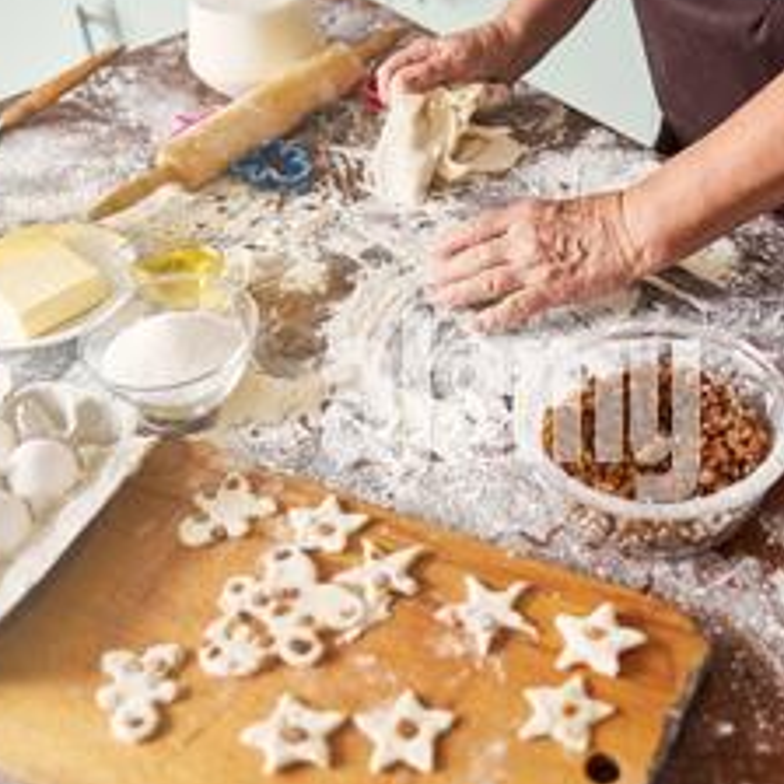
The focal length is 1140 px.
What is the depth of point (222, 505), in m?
0.863
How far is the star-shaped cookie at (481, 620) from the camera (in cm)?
78.9
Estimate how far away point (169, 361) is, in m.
0.979
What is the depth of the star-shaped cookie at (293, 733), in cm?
72.4
